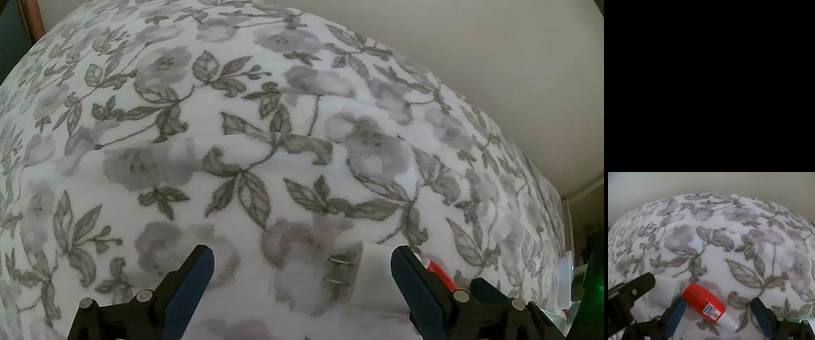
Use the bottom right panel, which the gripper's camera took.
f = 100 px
What is the depth value of the charger near (664, 292)? About 102 millimeters
dist the blanket near (732, 254) to the charger near (664, 292)? About 106 millimeters
Which one is closer to the lens, the surface at (660, 274) or the surface at (728, 305), in this image? The surface at (728, 305)
Looking at this photo, what's the depth of the blanket near (732, 254)? About 144 millimeters
Give me the range from the camera to the surface at (722, 315). About 91 millimeters
how far away is the surface at (741, 189) from the camera in this shot About 250 millimeters
Kindly provide the distance between the surface at (723, 281) and the surface at (728, 305). About 33 millimeters
Where along the depth axis is the surface at (745, 192), counting from the camera? About 254 millimeters
